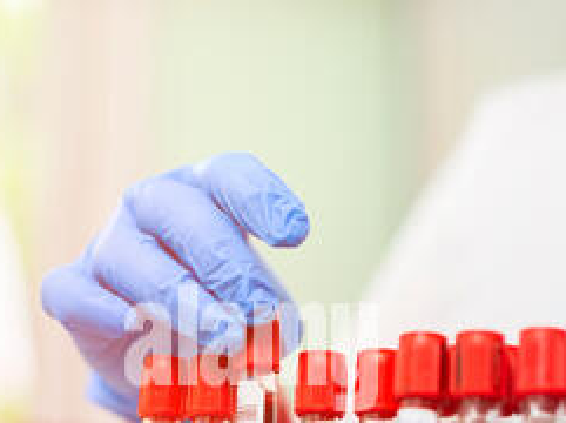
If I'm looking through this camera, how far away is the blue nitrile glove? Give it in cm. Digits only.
59.2
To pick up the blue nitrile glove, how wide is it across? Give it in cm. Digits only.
9.1
